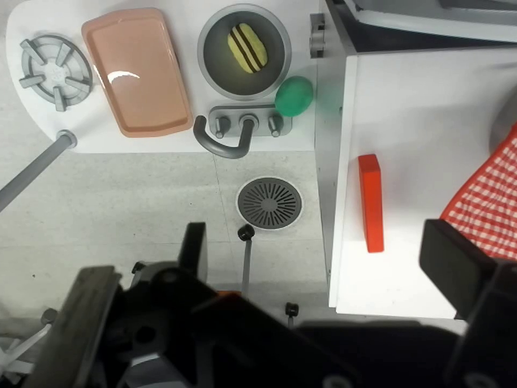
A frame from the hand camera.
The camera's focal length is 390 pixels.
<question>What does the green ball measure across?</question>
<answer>A gripper closing on the green ball needs an opening of about 0.060 m.</answer>
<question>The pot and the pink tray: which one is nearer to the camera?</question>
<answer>For the pot versus the pink tray, closer to the camera is the pot.</answer>
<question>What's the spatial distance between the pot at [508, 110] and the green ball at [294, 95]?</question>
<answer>The segment joining the pot and the green ball has a length of 0.389 m.</answer>
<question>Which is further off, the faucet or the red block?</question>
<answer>Checking the faucet against the red block, the farther from the camera turns out to be the faucet.</answer>
